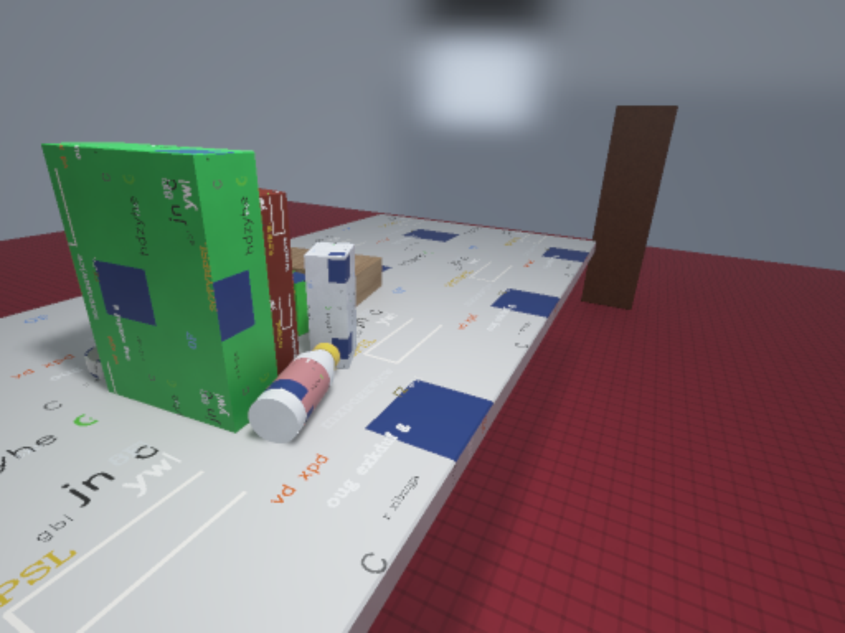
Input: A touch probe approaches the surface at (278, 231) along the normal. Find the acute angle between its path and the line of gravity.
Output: Approx. 90°
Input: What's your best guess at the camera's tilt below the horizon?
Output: Approx. 23°
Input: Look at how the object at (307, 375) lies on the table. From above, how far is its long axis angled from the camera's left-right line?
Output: Approx. 80°
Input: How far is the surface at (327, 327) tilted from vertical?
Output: Approx. 0°
